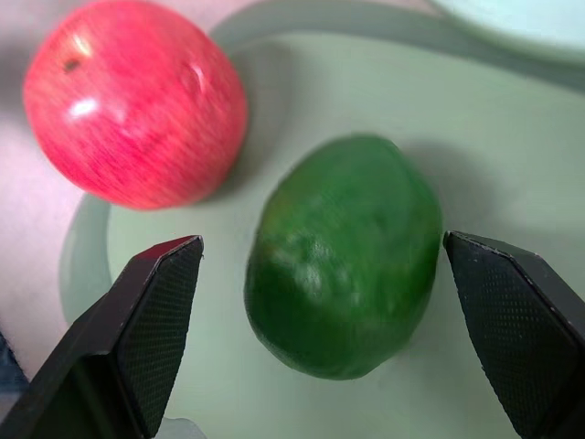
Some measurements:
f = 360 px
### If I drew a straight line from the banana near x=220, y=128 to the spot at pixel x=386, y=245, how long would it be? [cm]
This photo doesn't show any banana.

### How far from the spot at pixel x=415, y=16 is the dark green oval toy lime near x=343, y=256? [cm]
11.3 cm

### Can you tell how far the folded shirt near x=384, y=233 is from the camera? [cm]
I don't see a folded shirt.

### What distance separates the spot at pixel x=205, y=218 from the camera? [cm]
15.6 cm

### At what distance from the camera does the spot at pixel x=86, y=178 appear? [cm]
12.8 cm

